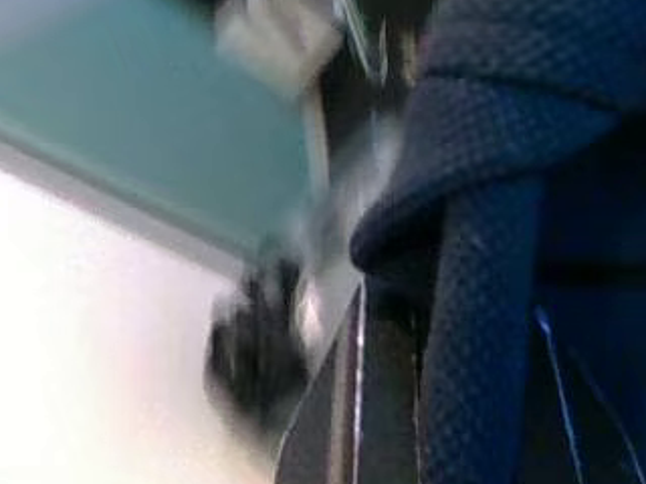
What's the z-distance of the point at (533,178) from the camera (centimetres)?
Somewhere near 7.0 centimetres.
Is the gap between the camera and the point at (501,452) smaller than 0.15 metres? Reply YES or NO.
YES.
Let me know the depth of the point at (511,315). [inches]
Somewhere near 2.8 inches.
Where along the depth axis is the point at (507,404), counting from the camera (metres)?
It's roughly 0.070 metres from the lens.
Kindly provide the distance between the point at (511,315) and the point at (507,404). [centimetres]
About 0.7 centimetres.
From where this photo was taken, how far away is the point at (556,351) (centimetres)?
The camera is 7.4 centimetres from the point at (556,351).
